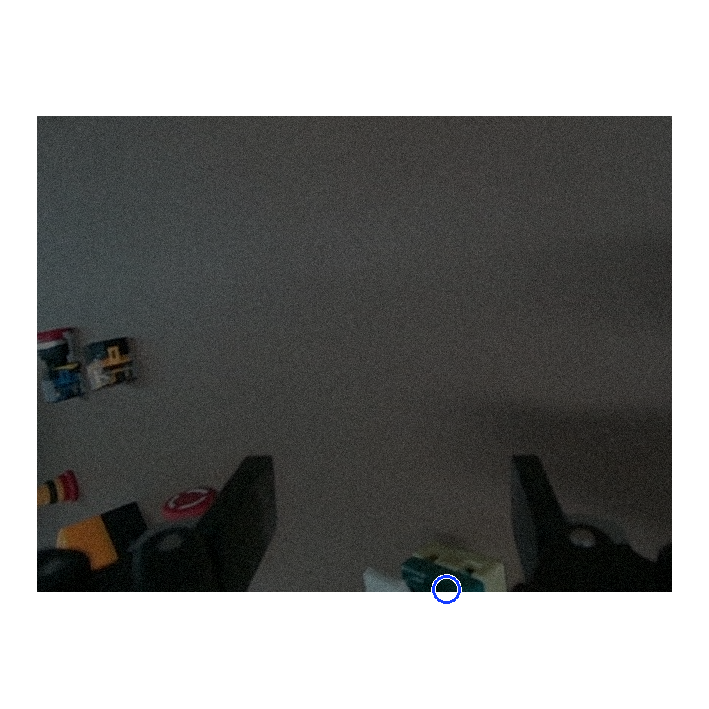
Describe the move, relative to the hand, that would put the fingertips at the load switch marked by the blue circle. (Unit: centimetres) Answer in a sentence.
Move the gripper 2 centimetres to the right, 8 centimetres down and 7 centimetres forward.
